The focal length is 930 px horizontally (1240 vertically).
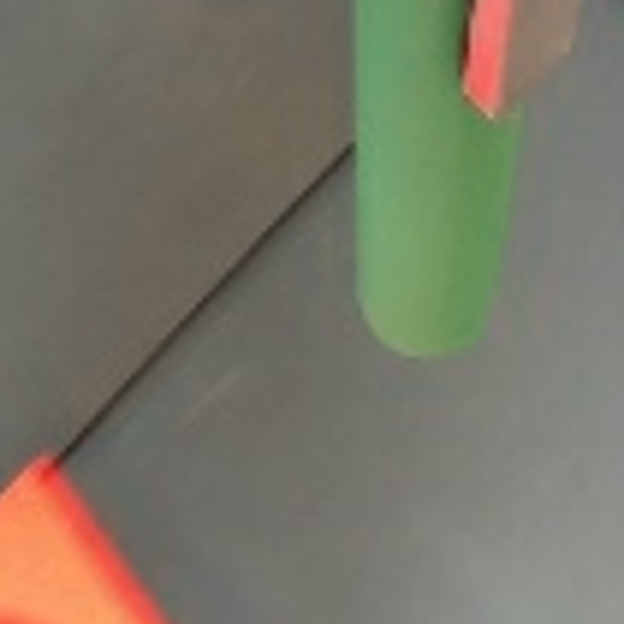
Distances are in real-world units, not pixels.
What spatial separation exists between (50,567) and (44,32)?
0.155 metres

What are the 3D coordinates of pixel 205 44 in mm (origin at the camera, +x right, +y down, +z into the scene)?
(-47, -88, 404)

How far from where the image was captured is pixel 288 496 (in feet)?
1.269

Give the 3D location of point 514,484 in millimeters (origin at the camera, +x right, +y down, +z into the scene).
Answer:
(82, 52, 383)

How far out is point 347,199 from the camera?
443mm

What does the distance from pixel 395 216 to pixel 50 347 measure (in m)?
0.239

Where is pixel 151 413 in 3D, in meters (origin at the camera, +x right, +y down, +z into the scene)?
(-0.067, 0.031, 0.404)

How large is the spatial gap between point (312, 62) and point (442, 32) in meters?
0.294

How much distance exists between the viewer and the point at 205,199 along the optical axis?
411 millimetres

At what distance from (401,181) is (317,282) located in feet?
0.838

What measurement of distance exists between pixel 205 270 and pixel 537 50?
29.5cm

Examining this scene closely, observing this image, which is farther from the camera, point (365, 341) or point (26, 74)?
point (365, 341)

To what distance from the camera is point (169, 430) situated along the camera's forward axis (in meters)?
0.401

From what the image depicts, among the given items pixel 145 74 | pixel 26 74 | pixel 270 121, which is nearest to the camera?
pixel 26 74

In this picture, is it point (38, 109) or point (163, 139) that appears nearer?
point (38, 109)

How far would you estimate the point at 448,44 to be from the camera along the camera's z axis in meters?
0.145

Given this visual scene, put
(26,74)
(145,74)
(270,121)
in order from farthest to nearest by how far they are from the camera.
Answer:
1. (270,121)
2. (145,74)
3. (26,74)

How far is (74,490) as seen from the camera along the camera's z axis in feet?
1.288

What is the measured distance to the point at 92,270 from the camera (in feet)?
1.279

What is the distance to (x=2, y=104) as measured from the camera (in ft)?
1.200

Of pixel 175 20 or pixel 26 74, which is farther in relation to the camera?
pixel 175 20

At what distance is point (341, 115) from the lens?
442 millimetres

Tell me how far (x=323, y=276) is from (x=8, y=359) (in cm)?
13.7
